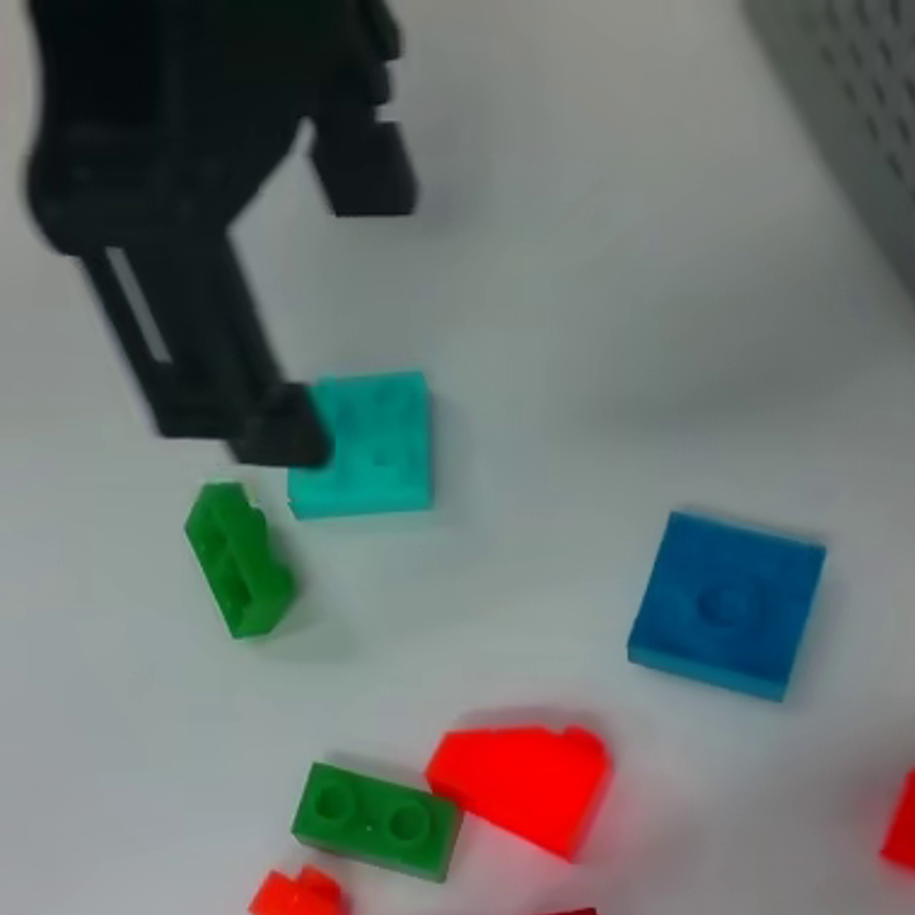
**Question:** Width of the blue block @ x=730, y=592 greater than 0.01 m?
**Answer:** yes

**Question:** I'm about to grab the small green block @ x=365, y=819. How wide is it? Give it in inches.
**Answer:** About 0.6 in, judging by the image.

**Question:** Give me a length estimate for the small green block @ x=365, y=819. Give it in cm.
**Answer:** I'd guess 3.1 cm.

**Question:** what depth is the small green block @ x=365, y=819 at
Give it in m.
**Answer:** Roughly 0.294 m.

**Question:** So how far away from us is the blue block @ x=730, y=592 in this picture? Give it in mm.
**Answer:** About 297 mm from the camera.

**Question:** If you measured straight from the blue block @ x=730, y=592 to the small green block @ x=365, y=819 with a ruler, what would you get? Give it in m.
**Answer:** Around 0.087 m, point to point.

